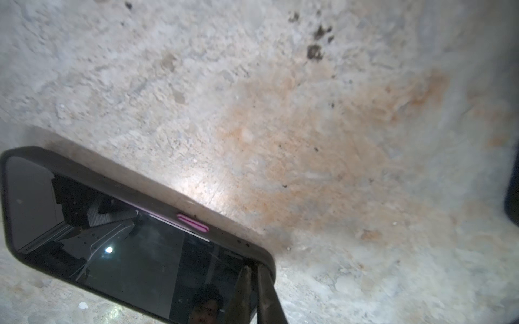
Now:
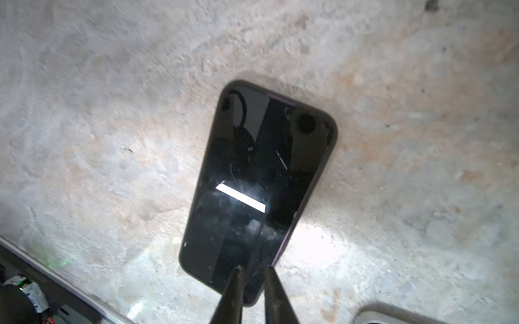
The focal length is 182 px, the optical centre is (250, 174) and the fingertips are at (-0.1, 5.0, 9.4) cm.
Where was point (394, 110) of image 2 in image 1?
[290, 170]
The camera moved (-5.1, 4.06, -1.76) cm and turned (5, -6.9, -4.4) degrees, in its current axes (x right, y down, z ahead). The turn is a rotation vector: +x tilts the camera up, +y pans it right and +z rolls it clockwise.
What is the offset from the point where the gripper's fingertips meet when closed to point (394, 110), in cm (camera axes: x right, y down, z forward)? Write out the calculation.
In image 1: (290, 170)
Lens distortion: small
Without the rotation = (290, 170) rotated by (-5, 6.9, 4.4) degrees = (313, 190)
Parallax in x = 313 − 394 = -81 px
Pixels from centre = 313 − 250 = 63 px
Depth = (focal length × move right − pixels from centre × move ahead) ÷ parallax = (182 × (-5.1) − 63 × (-1.76)) ÷ (-81) = (-928.2 − (-110.88)) ÷ (-81) = -817.32 ÷ (-81) = 10.1 cm
Right of the camera ≈ 8.0 cm
Down from the camera ≈ -3.4 cm
Offset = (right, down, depth) − fingertips = (8.0, -3.4, 10.1) − (-0.1, 5.0, 9.4) = (8.1, -8.4, 0.7) cm
Is that point where the fingertips would close? no
